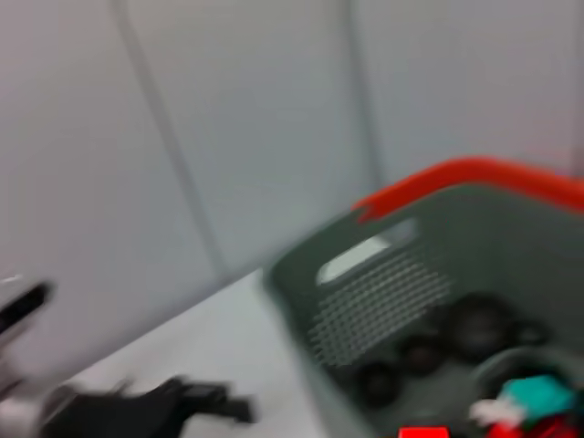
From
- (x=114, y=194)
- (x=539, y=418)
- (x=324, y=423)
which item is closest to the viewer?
(x=539, y=418)

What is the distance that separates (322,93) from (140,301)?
397 millimetres

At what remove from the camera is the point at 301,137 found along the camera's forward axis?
813mm

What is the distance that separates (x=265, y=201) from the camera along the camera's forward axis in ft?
2.708

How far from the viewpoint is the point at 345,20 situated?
77.0cm

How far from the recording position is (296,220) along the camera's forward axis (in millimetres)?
864

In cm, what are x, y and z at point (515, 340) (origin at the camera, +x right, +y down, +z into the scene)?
(21.9, 12.1, 56.2)

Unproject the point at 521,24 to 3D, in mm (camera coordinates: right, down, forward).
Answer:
(211, -186, 526)

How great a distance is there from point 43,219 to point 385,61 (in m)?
0.482

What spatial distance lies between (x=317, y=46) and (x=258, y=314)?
377 mm

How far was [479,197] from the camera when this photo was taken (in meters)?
0.561

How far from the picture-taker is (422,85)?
2.284 ft

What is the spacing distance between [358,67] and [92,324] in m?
0.523

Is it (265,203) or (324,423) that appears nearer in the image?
(324,423)

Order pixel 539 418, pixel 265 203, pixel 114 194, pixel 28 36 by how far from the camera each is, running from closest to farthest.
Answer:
pixel 539 418
pixel 28 36
pixel 114 194
pixel 265 203

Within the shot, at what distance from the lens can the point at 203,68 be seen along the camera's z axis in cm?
71.0

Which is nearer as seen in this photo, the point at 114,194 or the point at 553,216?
the point at 553,216

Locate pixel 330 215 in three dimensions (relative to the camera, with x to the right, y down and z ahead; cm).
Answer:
(5.3, -0.9, 89.1)

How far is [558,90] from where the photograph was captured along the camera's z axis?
51.6 centimetres

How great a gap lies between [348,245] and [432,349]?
6.13 inches

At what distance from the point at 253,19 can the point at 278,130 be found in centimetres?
15.3

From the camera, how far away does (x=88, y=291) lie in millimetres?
750

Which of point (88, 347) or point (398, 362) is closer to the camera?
point (398, 362)
